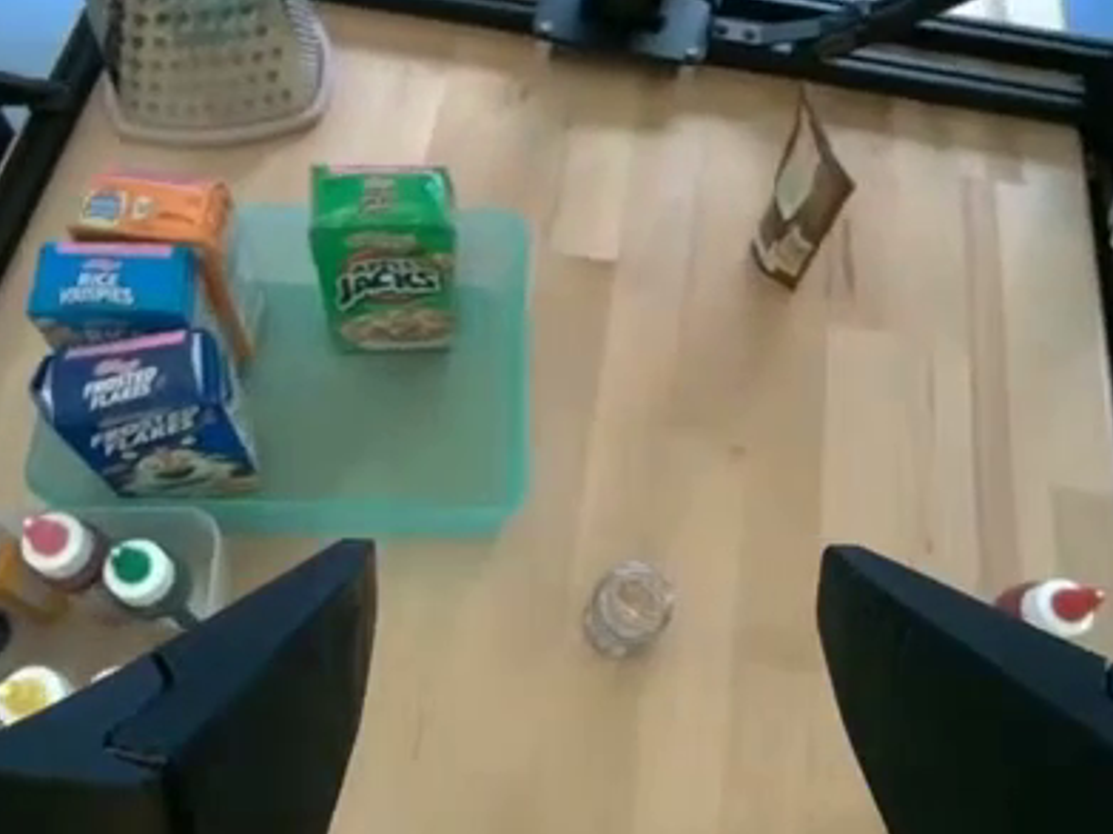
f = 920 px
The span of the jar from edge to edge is four centimetres.
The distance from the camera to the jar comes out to forty-six centimetres.
